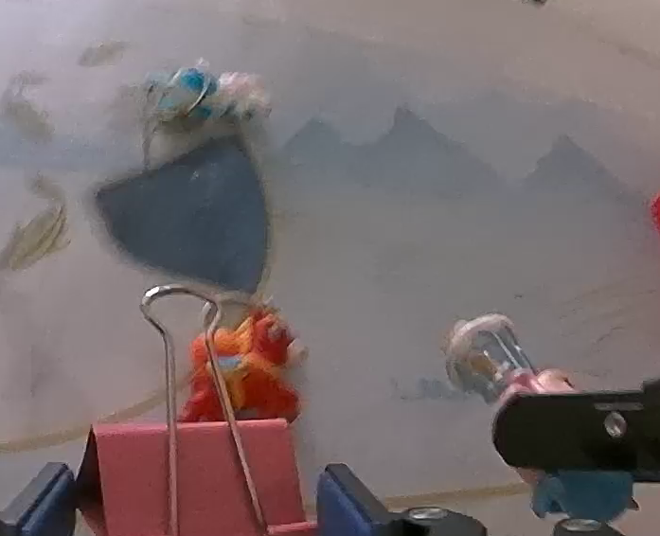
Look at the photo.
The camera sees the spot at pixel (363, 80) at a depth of 39cm.
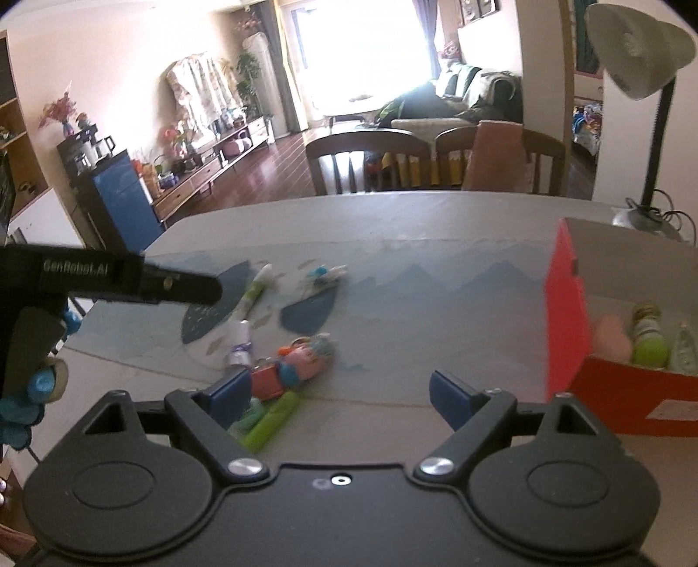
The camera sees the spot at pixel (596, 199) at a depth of 85cm.
